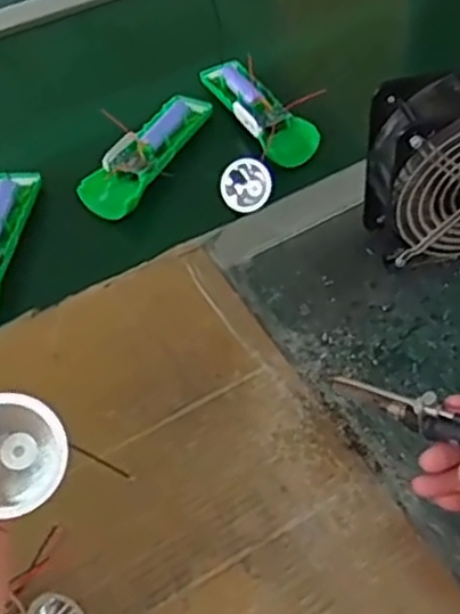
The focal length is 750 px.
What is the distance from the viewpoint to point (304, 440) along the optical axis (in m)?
0.501

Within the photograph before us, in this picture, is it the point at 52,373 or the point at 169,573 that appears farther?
the point at 52,373

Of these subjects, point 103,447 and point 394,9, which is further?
point 394,9

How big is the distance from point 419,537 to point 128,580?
0.580ft

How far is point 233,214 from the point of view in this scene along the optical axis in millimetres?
638

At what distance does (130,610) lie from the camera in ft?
1.467

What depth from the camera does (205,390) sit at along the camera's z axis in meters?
0.534

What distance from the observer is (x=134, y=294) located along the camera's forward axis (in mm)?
579

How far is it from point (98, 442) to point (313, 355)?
0.528 feet

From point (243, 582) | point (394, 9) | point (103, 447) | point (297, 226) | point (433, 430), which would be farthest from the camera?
point (394, 9)

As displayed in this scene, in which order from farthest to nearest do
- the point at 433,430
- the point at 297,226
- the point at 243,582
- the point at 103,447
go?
the point at 297,226 → the point at 103,447 → the point at 243,582 → the point at 433,430

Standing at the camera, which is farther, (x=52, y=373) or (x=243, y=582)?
(x=52, y=373)

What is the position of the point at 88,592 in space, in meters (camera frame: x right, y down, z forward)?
(-0.081, 0.166, 0.453)

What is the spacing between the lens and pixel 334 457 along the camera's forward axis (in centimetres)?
49.2

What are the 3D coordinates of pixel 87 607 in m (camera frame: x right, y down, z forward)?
(-0.080, 0.172, 0.448)

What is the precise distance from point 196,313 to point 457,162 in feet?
0.718

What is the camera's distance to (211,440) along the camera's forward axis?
51.3 centimetres

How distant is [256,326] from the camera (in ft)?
1.837

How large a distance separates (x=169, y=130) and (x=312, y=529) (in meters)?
0.373

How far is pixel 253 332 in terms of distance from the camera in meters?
0.558

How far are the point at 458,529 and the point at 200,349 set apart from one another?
216 mm

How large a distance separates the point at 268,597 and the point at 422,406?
149 millimetres

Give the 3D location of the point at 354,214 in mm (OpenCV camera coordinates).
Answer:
(103, -76, 611)
